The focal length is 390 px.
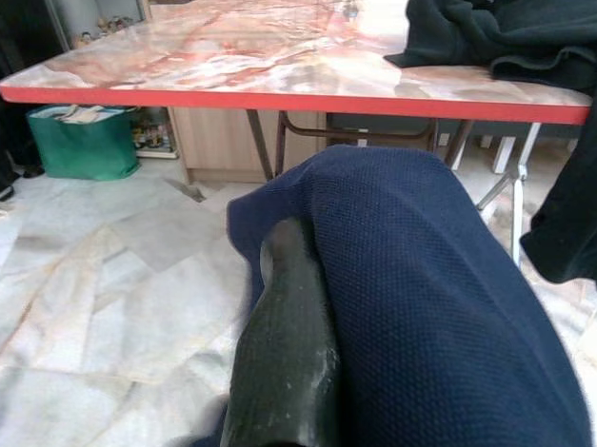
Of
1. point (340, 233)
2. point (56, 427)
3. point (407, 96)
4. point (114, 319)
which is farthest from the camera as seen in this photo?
point (114, 319)

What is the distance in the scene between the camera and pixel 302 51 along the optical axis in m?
0.486

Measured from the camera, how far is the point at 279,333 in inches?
2.37

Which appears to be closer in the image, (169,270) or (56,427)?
(56,427)

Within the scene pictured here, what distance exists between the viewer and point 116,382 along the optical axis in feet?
2.985

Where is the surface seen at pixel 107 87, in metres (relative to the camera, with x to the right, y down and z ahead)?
(-0.204, -0.145, 0.412)

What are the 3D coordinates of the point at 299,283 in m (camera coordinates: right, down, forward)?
(0.000, 0.011, 0.068)

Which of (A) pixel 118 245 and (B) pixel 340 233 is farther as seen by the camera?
(A) pixel 118 245

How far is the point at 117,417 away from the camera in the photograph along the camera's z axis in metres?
0.845

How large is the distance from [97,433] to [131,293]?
40.4cm

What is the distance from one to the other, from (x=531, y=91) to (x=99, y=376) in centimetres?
102.1

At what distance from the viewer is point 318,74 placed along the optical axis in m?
0.413

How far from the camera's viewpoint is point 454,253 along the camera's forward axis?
7.5 cm

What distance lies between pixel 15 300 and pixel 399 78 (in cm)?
123.5

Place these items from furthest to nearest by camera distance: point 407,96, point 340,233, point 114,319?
point 114,319 → point 407,96 → point 340,233

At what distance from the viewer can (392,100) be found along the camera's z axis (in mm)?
365

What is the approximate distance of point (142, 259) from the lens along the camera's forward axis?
49.53 inches

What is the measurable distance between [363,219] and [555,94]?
0.389m

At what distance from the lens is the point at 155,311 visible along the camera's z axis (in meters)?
1.084

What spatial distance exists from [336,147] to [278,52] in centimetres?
43.3

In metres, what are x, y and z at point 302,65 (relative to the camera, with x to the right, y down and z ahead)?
(0.004, -0.181, 0.441)

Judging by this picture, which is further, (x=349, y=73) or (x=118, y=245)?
(x=118, y=245)
